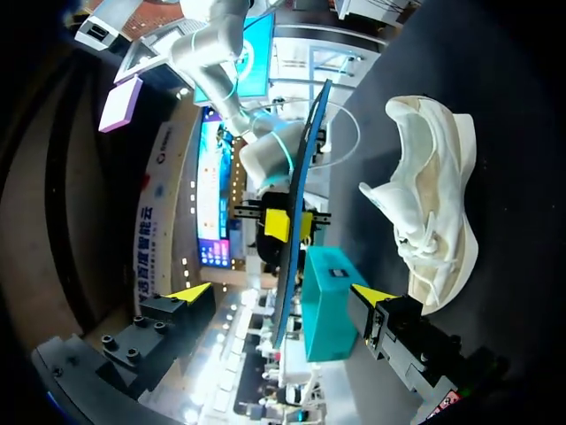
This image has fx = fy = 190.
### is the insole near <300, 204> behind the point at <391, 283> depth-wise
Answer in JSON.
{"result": false}

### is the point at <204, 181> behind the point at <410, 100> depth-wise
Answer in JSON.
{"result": true}

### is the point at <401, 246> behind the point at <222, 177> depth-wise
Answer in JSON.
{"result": false}

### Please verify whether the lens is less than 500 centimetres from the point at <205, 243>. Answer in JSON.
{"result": false}

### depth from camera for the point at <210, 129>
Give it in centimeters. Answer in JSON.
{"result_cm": 584}

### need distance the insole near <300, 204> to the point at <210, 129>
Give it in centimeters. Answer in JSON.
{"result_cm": 699}

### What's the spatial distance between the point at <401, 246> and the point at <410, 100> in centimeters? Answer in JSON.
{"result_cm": 18}

